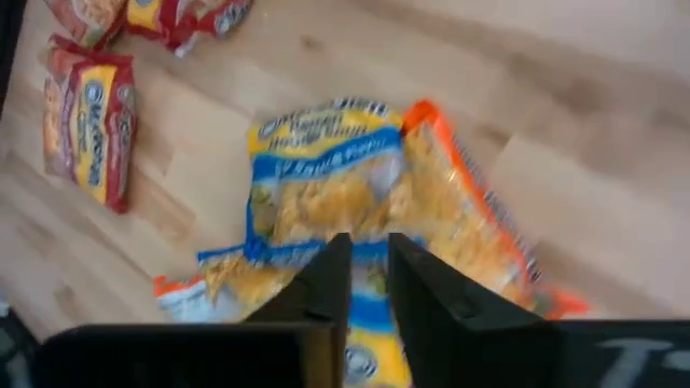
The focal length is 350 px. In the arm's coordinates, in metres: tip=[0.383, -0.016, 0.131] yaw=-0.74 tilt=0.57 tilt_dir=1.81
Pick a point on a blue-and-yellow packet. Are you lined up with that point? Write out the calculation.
Blue-and-yellow packet: at (318, 183)
Where the gripper would land: (444, 221)
Offset right in the image: about -0.066 m
Offset up in the image: about 0.020 m
Image right, in the arm's axes = (cos(yaw), sin(yaw)) = (cos(-0.74), sin(-0.74)) = (0.738, -0.674)
Image up, in the arm's axes = (-sin(yaw), cos(yaw)) = (0.674, 0.738)
Move = offset right * image right + offset up * image up = -0.066 * (0.738, -0.674) + 0.020 * (0.674, 0.738) = (-0.035, 0.059) m
New position = tip + move = (0.383, -0.016) + (-0.035, 0.059) = (0.348, 0.043) m
Distance to move = sqrt((-0.035)^2 + 0.059^2) = 0.069 m
Lined up (within 0.02 m)? 0.069 >= 0.02, so no
